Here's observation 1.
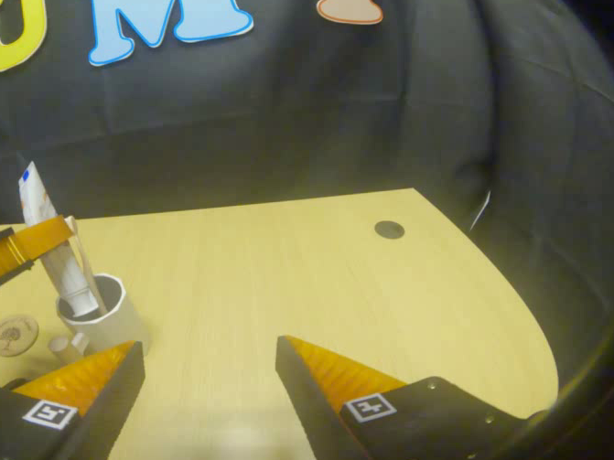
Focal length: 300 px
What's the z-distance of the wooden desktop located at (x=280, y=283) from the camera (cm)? ~40.7 cm.
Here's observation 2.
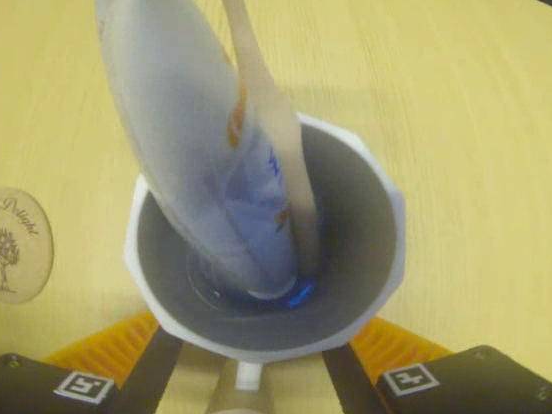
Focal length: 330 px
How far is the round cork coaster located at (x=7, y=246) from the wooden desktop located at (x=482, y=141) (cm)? ~35.8 cm.
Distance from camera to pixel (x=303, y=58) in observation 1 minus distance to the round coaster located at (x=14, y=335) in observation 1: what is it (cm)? ~24.5 cm.
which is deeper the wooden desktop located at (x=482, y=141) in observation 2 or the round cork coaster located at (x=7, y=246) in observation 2 The wooden desktop.
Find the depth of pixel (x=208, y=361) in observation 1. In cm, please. ~28.7 cm.
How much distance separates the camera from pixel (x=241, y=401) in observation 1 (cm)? ~25.0 cm.
